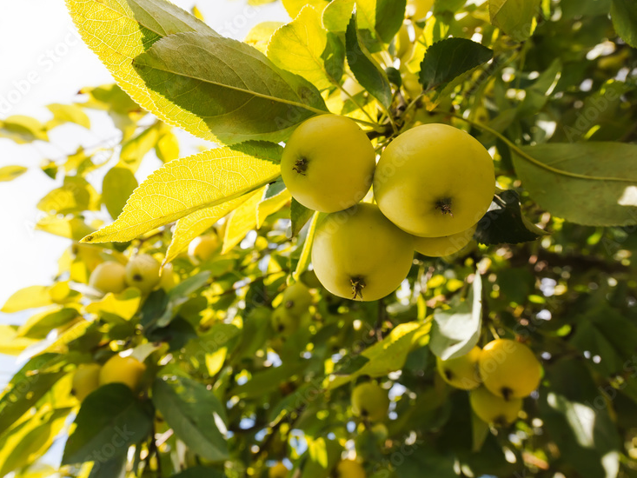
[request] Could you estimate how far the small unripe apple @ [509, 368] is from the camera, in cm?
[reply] Estimated at 33.6 centimetres.
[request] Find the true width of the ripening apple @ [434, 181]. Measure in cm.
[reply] About 3.9 centimetres across.
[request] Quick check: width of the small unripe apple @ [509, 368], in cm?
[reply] About 3.8 centimetres, judging by the image.
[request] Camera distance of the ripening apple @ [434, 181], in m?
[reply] Approximately 0.184 metres.
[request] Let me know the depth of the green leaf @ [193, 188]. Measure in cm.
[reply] The camera is 20.2 centimetres from the green leaf @ [193, 188].
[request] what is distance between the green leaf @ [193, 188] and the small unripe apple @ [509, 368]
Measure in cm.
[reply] Best guess: 23.4 centimetres.
